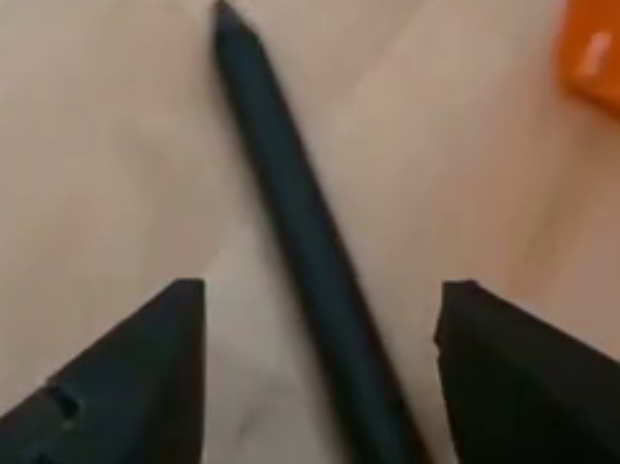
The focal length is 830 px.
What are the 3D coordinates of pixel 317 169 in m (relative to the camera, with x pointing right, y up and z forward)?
(0.001, 0.011, 0.139)

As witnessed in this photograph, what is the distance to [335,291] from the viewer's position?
123mm

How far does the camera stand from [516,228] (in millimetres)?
138

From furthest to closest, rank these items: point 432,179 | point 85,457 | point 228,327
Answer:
point 432,179
point 228,327
point 85,457

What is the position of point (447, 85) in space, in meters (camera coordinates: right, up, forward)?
(0.026, 0.028, 0.155)

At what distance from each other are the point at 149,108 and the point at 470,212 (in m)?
0.06

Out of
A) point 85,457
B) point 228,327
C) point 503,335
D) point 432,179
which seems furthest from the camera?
point 432,179

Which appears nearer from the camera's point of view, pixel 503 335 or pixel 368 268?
pixel 503 335

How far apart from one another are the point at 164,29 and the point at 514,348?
9.5 cm

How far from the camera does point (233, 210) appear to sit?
0.433 ft

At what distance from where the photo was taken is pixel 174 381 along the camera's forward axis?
8.1cm

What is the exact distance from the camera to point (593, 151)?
5.93 inches

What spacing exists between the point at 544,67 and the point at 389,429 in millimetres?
83

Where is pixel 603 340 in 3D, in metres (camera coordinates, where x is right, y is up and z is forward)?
(0.044, -0.016, 0.128)

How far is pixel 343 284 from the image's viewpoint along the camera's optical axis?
0.408ft

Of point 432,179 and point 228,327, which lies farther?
point 432,179

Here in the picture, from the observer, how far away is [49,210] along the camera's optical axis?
4.99 inches

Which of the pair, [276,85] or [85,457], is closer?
[85,457]

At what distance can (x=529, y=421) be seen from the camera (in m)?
0.08

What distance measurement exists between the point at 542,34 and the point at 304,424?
3.82 inches

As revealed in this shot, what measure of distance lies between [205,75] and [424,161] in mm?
42

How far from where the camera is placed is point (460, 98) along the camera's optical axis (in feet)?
0.50

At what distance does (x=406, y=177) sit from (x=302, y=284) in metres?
0.03
